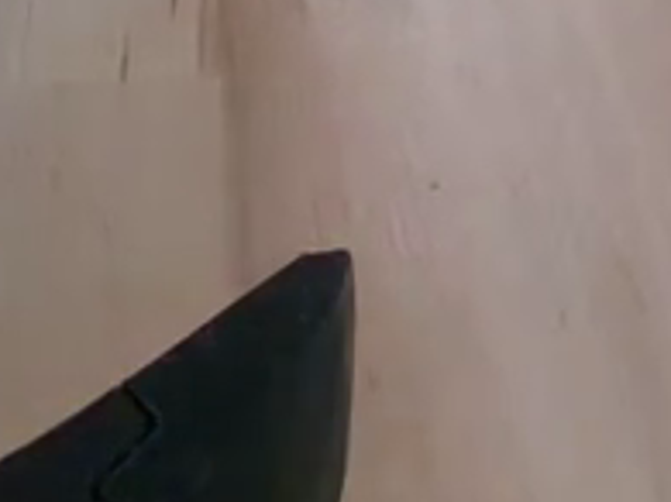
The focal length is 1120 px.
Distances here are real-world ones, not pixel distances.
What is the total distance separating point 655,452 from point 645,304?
0.098ft

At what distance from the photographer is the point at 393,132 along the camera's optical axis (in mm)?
234

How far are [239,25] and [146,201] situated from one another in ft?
0.175

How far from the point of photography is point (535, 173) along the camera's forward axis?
0.741 feet

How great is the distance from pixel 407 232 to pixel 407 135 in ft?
0.084

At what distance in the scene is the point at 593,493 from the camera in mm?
184

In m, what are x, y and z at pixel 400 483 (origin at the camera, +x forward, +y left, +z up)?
(0.187, -0.011, -0.037)

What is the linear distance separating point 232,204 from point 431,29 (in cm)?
6.6

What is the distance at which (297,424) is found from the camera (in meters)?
0.084

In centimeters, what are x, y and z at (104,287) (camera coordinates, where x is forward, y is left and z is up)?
(21.3, 4.2, -0.6)

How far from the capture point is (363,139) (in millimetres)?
233

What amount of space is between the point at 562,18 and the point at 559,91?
24 millimetres

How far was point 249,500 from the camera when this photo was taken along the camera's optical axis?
0.074 metres

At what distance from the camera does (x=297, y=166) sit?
0.229 m

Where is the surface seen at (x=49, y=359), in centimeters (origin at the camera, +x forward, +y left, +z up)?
(20.5, 4.9, -1.8)

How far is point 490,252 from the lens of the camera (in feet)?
0.703

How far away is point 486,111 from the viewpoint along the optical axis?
237 millimetres
